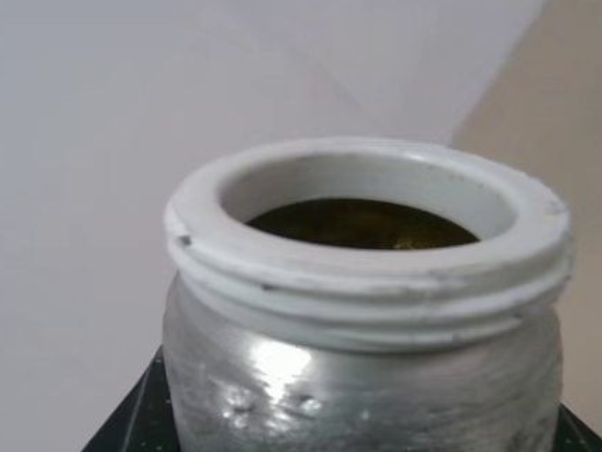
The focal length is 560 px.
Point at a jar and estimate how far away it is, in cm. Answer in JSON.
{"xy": [399, 365], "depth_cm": 5.4}
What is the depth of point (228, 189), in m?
0.063
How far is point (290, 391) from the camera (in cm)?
5.5
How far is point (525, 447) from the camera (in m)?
0.059
